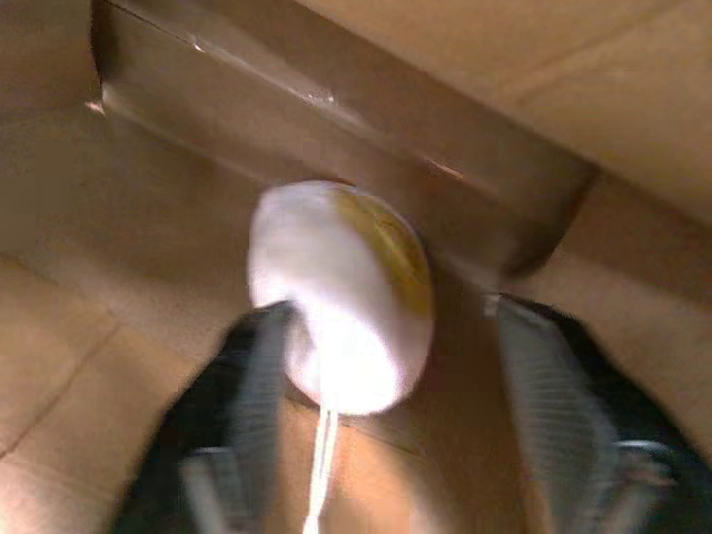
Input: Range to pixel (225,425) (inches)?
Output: 2.6 in
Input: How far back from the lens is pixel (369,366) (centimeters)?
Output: 11.2 cm
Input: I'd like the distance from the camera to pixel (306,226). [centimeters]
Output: 12.5 cm
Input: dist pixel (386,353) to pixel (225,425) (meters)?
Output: 0.055 m
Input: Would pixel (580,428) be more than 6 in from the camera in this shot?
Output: no
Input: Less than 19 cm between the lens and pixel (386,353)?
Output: yes
